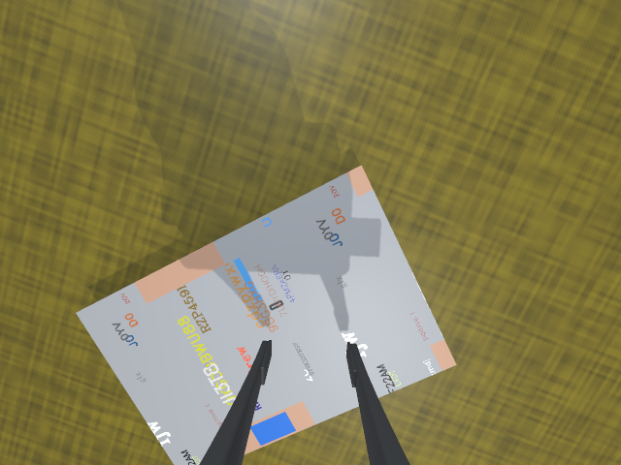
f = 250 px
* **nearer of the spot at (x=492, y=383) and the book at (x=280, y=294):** The book at (x=280, y=294).
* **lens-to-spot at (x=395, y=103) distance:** 18 cm.
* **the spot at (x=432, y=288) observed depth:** 20 cm.
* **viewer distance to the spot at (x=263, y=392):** 19 cm.
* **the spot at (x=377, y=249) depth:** 17 cm.
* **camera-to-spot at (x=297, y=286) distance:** 18 cm.
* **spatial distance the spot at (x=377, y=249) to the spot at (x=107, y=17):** 25 cm.
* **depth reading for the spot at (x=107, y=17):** 18 cm.
